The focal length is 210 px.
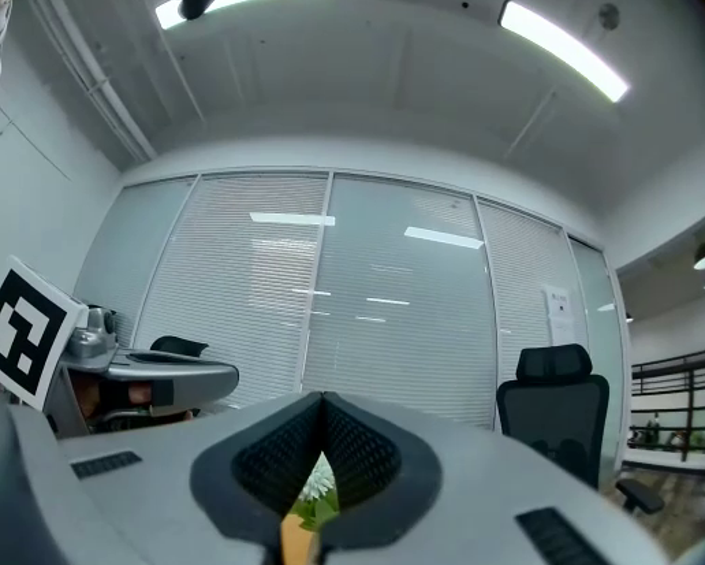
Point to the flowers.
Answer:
(319, 478)

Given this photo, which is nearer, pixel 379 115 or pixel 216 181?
pixel 216 181

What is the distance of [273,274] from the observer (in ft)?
3.649

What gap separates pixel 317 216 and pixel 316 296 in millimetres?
532

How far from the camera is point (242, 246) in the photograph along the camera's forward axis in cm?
115.7

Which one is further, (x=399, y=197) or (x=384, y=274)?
(x=399, y=197)

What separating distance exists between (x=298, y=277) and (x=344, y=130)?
57.86 inches

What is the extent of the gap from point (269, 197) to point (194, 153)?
1.121 metres

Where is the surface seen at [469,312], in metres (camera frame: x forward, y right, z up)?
(1.140, 0.687, -0.168)

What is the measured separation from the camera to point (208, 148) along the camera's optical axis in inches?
58.50

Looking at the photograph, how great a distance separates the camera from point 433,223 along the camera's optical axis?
4.417 ft

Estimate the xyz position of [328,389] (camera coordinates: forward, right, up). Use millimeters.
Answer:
(929, -109, -522)

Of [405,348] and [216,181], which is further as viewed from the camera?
[216,181]

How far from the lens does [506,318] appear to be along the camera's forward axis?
1.147m

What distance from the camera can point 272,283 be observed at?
109.1 centimetres

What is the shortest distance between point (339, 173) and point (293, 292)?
94.6 centimetres

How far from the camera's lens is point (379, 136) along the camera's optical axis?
166.0 cm

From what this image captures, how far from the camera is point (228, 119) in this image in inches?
65.42
